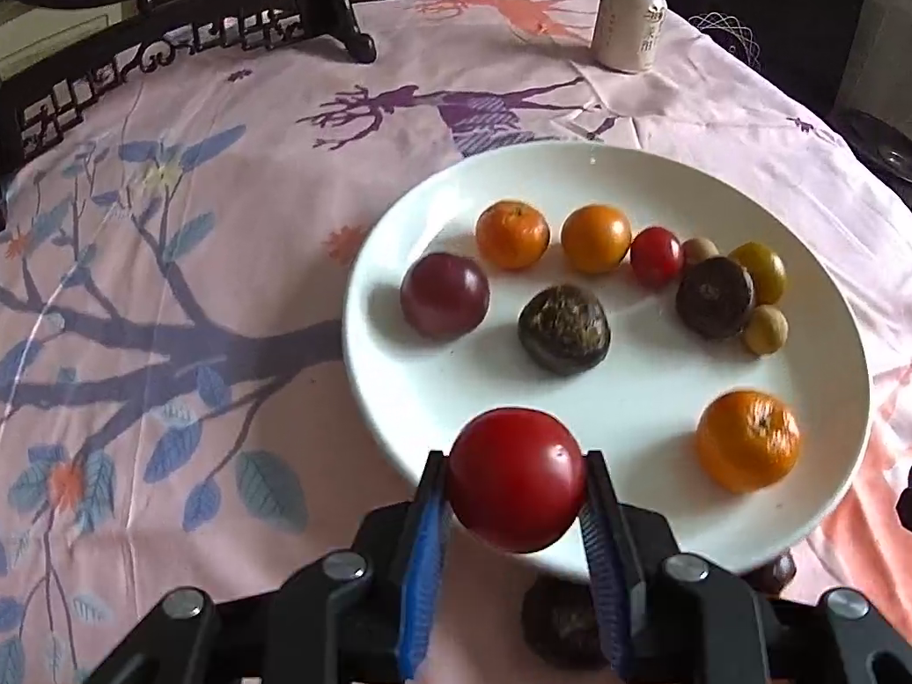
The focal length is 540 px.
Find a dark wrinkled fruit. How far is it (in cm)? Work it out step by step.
Position in the image: (563, 330)
Edge pixels: (544, 289), (584, 370)
Size in pixels = √((584 - 544)² + (370 - 289)²) = 90 px
Real size ≈ 4.1 cm
Distance = focal length · real size / size in pixels = 540 · 4.1 / 90 = 24.6 cm
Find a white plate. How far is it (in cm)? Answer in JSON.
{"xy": [636, 406], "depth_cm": 24.1}
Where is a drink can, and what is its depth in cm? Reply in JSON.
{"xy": [632, 12], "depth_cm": 43.7}
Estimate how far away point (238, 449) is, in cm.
21.2
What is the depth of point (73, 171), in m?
0.327
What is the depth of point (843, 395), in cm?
23.0
